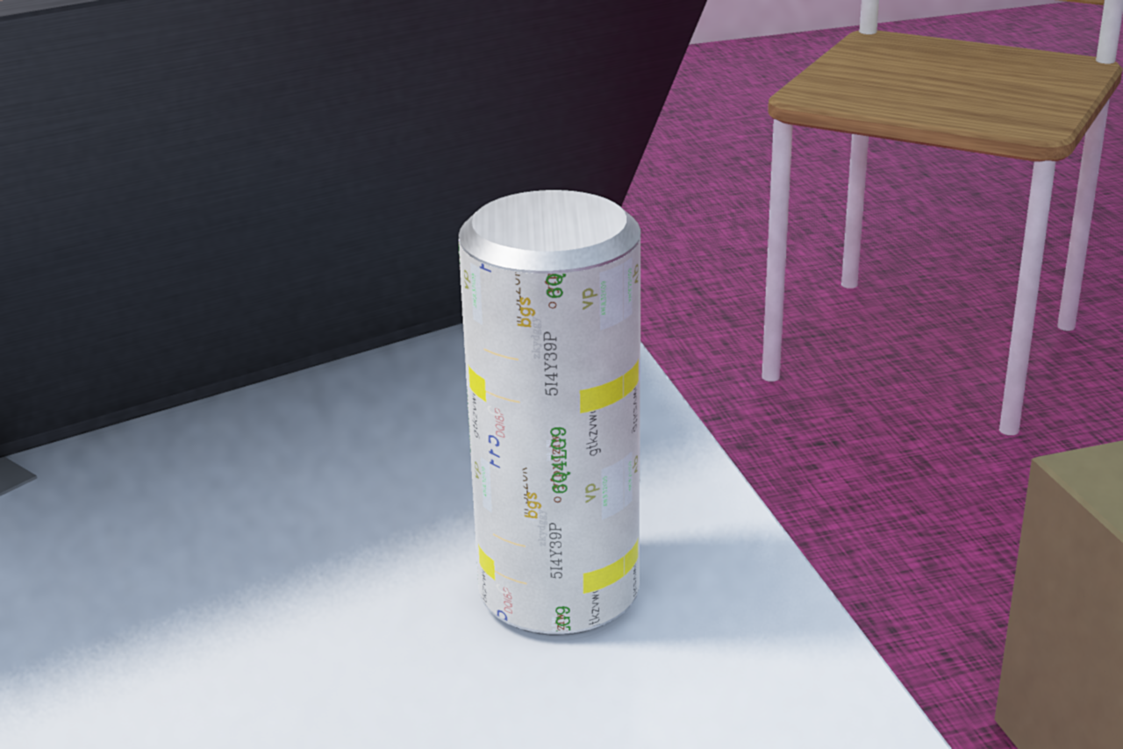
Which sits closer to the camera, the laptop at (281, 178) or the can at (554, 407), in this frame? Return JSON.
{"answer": "can"}
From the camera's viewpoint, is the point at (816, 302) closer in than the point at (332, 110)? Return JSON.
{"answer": false}
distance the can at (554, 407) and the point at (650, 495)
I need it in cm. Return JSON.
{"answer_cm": 12.5}
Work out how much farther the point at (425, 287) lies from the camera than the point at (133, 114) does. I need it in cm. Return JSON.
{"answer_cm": 16.9}
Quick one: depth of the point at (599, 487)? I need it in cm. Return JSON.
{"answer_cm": 47.6}
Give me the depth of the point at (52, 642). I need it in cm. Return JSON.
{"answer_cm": 50.6}
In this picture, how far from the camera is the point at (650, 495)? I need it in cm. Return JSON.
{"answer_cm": 57.4}
